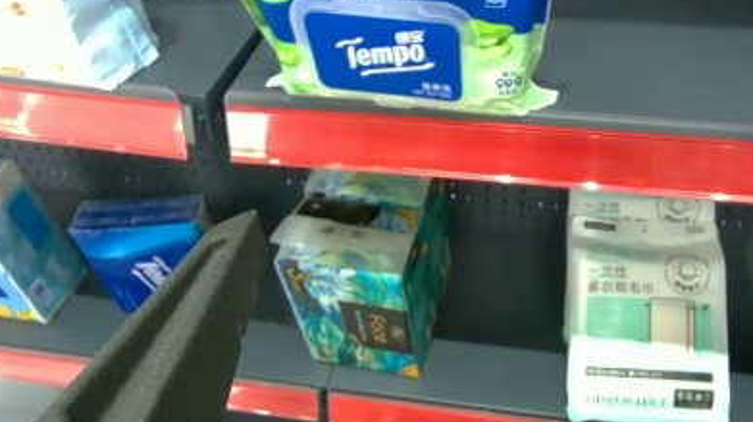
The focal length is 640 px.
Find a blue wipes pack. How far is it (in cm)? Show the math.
Pixel: (397, 16)
Edge pixels: (250, 16), (548, 26)
Size in pixels = √((548 − 250)² + (26 − 16)²) = 298 px
Actual size ≈ 17.8 cm
Depth = focal length × actual size / size in pixels = 640 × 17.8 / 298 = 38.2 cm
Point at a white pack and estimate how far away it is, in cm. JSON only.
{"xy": [648, 305], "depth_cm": 67.5}
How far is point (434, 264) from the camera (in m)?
0.706
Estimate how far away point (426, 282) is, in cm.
67.2
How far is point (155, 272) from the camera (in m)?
0.709
